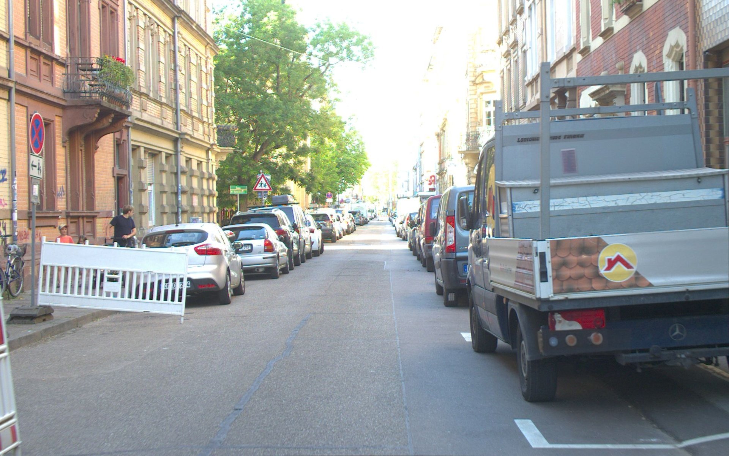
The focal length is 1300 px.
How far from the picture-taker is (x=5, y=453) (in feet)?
24.9

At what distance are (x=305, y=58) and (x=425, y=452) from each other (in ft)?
193

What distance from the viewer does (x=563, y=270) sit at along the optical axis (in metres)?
8.90

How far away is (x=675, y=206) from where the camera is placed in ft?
35.7

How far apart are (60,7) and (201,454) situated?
2157cm

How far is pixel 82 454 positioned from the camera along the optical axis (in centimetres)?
823

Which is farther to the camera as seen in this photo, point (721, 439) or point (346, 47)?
point (346, 47)

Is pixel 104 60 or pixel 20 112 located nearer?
pixel 20 112

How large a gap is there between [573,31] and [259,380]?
25.6 metres

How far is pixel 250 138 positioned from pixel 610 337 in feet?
185

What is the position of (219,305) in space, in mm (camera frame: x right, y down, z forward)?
(-2369, 1357, 21652)

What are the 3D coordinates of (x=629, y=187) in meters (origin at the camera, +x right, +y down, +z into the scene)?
(2.23, -0.30, 10.88)

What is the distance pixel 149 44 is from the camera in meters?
38.1

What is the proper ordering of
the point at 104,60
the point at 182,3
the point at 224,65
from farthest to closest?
the point at 224,65 > the point at 182,3 > the point at 104,60

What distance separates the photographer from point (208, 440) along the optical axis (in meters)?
8.50

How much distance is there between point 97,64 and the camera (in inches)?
1141

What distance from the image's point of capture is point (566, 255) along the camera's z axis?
8.93 m

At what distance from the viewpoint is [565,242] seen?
10882mm

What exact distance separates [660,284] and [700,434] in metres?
1.03

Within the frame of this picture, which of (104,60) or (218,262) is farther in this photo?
(104,60)

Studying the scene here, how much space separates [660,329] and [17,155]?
57.9 feet

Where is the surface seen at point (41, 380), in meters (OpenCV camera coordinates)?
(-3.01, 1.46, 12.20)

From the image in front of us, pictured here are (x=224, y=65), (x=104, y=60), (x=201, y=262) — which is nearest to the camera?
(x=201, y=262)
